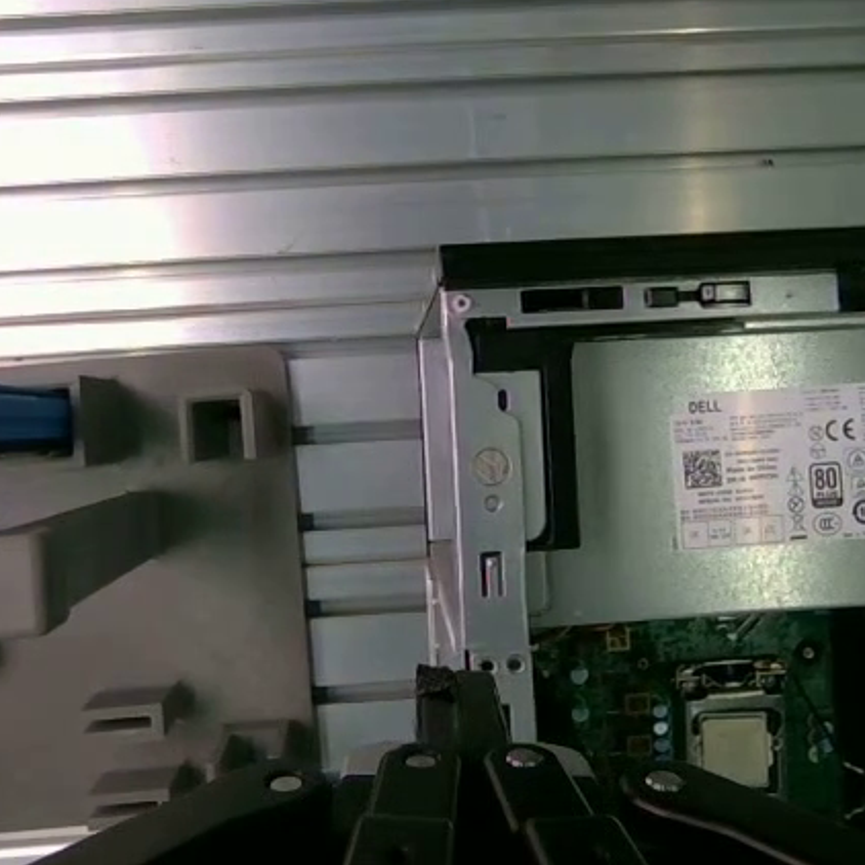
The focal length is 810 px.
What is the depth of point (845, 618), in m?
0.356
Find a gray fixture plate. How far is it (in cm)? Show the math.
Pixel: (206, 620)
Opposite edges: (40, 365), (76, 823)
Size in the image = sqrt((76 - 40)^2 + (823 - 365)^2) = 459 px
Actual size: about 20.6 cm
Depth = focal length * actual size / size in the image = 810 * 20.6 / 459 = 36.4 cm
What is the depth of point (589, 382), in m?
0.217
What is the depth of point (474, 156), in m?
0.380
